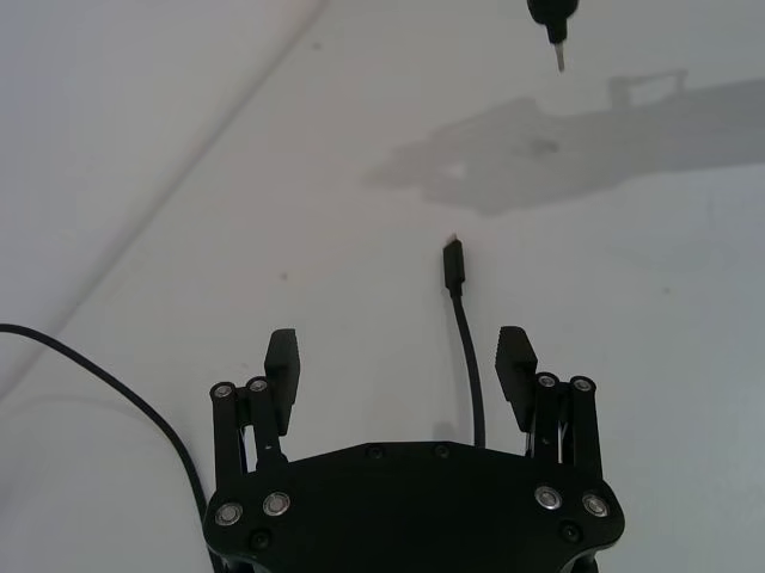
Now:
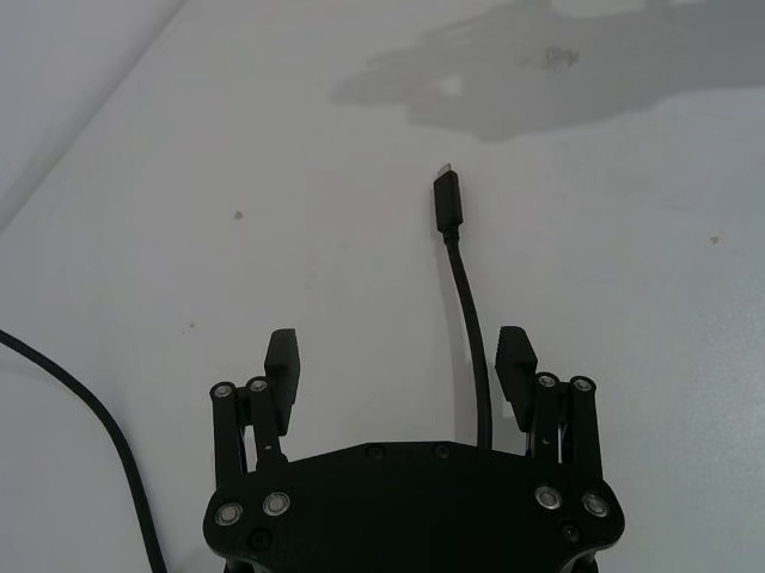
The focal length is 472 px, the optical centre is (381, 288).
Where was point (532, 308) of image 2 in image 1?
hidden
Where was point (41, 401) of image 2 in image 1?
[122, 426]
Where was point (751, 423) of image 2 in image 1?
[699, 442]
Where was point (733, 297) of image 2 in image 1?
[686, 340]
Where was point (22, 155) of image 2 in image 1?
[109, 229]
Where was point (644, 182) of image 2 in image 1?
[615, 247]
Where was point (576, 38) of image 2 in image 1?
[561, 132]
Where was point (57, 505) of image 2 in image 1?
[135, 509]
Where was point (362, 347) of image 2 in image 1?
[383, 382]
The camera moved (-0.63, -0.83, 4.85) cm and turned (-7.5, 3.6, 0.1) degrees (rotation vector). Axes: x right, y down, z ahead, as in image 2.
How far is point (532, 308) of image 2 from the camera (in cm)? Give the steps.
Match in image 1: hidden, so can't triangulate
Estimated depth ≈ 19.0 cm
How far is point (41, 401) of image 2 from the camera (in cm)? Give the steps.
Match in image 1: (122, 426)
Lens distortion: small
Corrected for the turn = (122, 426) rotated by (7.5, -3.6, -0.1) degrees = (91, 365)
Parallax in x = 91 - 41 = 50 px
Pixels from centre = 91 - 381 = -290 px
Depth = (focal length · move right - pixels from centre · move ahead) / parallax = (472 · (-0.63) - (-290) · 4.85) / 50 = (-297.36 - (-1406.5)) / 50 = 1109.14 / 50 = 22.2 cm
